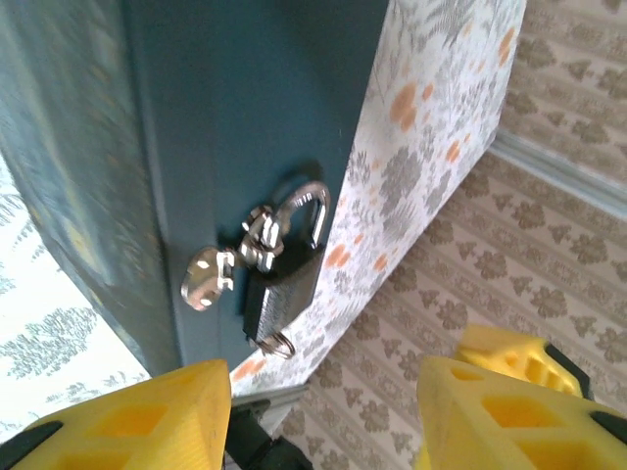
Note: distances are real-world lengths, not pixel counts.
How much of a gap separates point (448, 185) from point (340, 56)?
0.751 m

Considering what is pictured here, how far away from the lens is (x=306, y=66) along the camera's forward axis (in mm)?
90

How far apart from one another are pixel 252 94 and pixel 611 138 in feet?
2.676

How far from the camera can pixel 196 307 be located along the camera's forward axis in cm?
10.7

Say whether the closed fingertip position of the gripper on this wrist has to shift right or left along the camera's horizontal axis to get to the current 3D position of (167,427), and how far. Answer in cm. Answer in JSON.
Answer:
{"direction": "left", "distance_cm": 2.7}

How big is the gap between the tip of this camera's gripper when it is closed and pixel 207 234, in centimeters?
4.5

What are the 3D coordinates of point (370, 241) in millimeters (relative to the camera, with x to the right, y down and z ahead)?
(87, 9, 619)

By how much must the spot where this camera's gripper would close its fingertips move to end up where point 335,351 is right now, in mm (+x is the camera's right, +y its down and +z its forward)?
(42, 236, 799)

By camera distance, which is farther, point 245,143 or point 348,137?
point 348,137

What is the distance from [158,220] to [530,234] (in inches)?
35.99

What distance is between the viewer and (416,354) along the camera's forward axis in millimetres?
838

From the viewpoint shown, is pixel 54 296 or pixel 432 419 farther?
pixel 54 296

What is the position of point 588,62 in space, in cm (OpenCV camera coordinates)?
(41.2, -26.4, 57.4)

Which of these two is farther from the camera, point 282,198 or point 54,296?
point 54,296

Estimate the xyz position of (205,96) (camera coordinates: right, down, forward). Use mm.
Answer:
(-21, -26, 72)

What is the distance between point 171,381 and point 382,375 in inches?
32.95

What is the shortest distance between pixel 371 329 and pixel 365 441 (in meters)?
0.237

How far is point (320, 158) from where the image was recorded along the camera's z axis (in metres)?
0.119

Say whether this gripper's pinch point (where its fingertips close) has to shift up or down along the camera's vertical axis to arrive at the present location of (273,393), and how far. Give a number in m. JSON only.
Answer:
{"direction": "down", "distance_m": 0.259}

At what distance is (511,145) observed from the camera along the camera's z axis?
0.879m

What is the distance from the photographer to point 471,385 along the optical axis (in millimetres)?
74

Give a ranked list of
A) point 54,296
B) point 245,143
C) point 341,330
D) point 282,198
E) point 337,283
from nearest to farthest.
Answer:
point 245,143, point 282,198, point 54,296, point 337,283, point 341,330

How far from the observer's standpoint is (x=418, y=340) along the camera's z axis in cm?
84.6

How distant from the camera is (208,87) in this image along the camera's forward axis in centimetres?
7.1

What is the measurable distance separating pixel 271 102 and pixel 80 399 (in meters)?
0.319

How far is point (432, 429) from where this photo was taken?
3.27 inches

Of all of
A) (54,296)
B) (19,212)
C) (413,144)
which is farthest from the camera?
(413,144)
